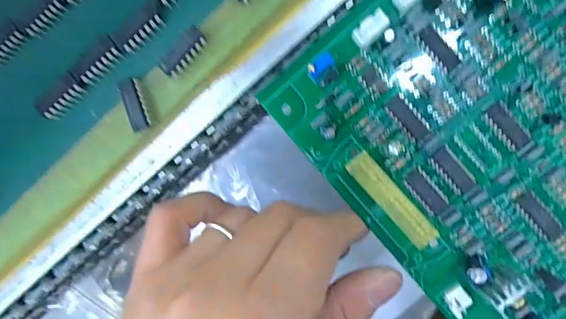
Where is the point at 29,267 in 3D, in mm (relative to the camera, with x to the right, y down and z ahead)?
(-103, 44, 160)

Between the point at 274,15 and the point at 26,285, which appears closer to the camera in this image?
the point at 274,15

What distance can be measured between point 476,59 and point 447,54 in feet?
0.04

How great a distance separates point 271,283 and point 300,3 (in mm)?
95

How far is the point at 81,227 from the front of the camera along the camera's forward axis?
0.16m

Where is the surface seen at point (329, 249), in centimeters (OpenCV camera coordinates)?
(1.5, 2.9, 12.7)

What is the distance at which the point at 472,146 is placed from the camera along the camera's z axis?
148 mm

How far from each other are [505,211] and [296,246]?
0.08m

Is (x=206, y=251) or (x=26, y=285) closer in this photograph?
(x=206, y=251)

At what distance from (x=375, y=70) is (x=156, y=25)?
3.18 inches

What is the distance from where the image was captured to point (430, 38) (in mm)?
145

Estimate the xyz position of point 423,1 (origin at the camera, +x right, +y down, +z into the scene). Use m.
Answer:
(0.051, -0.057, 0.142)

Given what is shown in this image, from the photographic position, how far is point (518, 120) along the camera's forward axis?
0.478 ft

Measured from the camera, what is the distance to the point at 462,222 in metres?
0.15

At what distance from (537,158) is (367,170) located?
6.2 centimetres

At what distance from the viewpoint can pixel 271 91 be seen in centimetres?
15.3

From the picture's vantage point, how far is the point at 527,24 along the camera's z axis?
5.60 inches

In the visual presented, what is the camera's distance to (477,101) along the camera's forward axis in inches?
5.79

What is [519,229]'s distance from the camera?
0.485 feet

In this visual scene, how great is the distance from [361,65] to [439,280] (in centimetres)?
8.8
